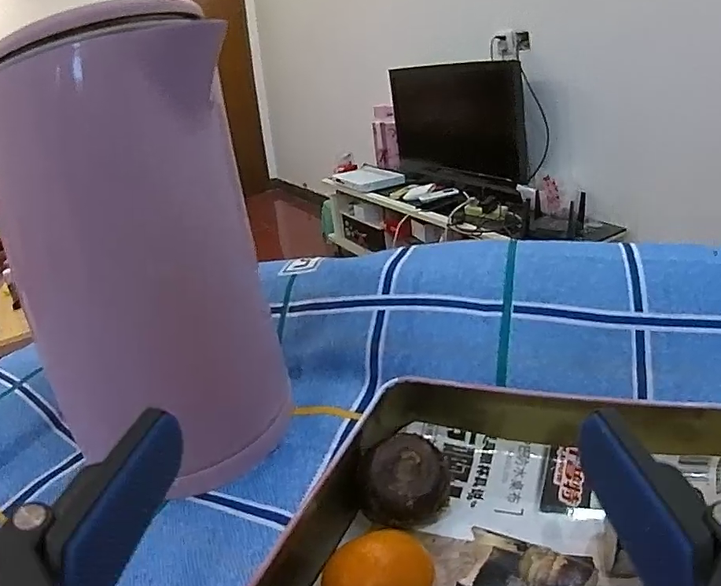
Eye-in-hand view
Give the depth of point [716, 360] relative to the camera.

Looks like 8.5 inches.

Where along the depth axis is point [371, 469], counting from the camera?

It's about 7.5 inches away.

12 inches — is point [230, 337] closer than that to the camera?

Yes

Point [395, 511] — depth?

7.2 inches, roughly.

